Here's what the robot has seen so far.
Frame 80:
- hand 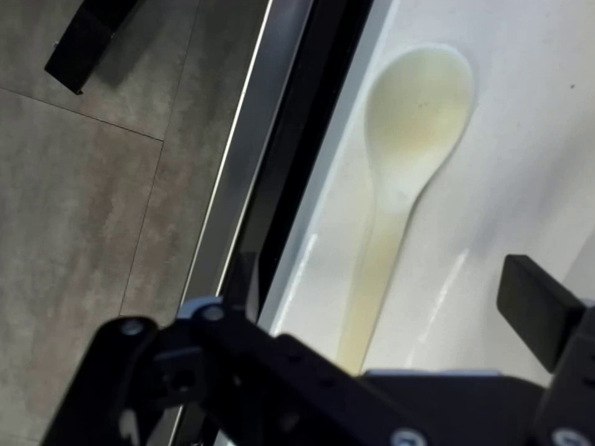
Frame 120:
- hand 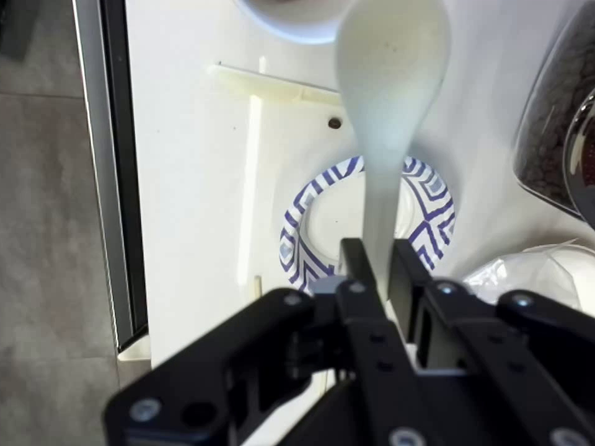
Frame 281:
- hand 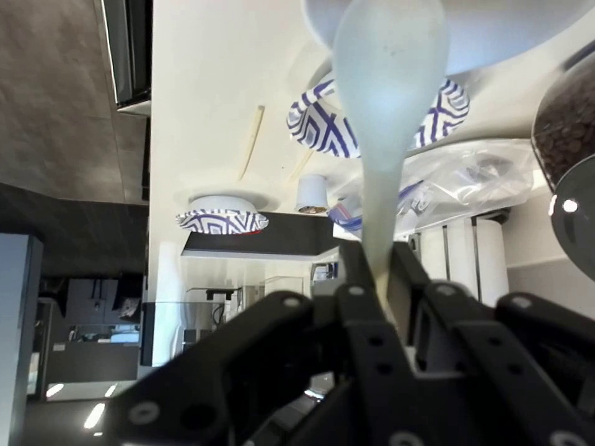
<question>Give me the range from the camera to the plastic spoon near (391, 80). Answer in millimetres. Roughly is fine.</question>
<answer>169</answer>
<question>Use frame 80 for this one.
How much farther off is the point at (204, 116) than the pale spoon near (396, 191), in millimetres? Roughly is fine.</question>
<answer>836</answer>
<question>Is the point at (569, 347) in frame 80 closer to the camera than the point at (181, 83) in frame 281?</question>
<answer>yes</answer>
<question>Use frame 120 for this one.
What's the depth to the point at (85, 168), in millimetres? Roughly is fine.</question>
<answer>1237</answer>
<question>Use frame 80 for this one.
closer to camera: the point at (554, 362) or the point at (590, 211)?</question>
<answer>point at (554, 362)</answer>
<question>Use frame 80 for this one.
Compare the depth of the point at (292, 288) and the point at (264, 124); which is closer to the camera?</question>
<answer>point at (292, 288)</answer>
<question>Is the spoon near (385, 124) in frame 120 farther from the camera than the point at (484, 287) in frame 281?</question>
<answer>no</answer>
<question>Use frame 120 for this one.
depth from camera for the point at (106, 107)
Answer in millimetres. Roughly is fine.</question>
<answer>381</answer>
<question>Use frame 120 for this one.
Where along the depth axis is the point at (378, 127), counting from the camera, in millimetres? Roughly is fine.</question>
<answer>166</answer>
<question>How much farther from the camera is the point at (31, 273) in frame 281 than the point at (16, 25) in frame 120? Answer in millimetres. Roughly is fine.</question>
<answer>3753</answer>
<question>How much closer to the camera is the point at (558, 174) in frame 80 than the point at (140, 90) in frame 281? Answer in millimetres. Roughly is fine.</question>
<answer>337</answer>
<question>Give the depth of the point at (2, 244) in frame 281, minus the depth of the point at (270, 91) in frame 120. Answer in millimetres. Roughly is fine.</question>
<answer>4335</answer>
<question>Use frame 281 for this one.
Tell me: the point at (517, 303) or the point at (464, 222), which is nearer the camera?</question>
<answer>point at (517, 303)</answer>
